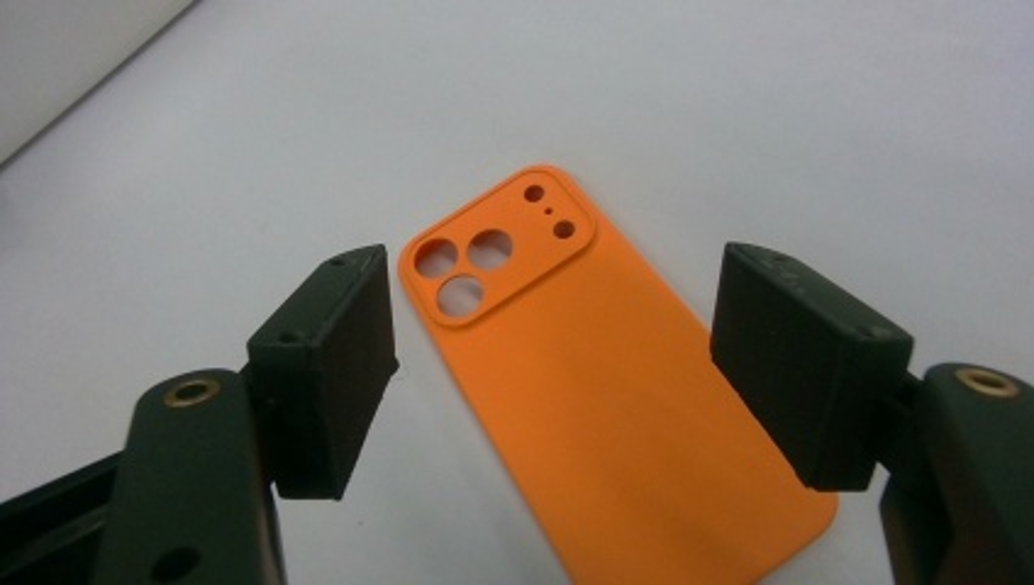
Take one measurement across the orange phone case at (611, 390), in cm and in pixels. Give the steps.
Actual size ≈ 7.5 cm
Opposite edges: (508, 470), (699, 323)
Size in the image = √((699 − 508)² + (470 − 323)²) = 241 px
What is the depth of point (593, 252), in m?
0.18
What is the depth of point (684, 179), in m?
0.20
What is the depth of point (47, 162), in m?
0.29
